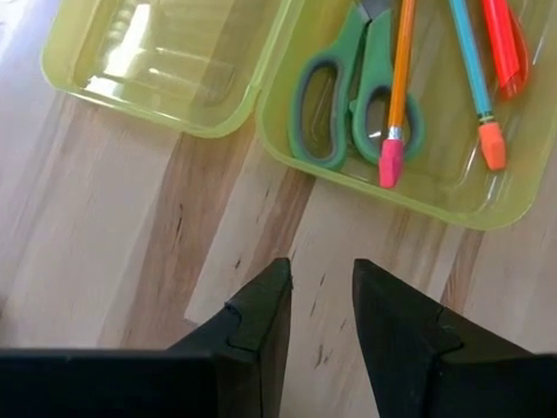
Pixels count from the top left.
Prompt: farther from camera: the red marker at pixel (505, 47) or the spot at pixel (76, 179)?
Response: the spot at pixel (76, 179)

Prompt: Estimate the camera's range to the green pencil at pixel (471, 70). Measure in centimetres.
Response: about 20.4 centimetres

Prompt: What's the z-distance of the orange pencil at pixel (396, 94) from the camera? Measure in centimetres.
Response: about 20.4 centimetres

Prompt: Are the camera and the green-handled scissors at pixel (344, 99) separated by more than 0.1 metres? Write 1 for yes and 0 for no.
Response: 1

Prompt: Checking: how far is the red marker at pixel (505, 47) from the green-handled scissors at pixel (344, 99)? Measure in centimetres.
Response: about 9.1 centimetres

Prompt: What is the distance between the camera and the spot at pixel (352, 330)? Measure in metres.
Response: about 0.213 metres

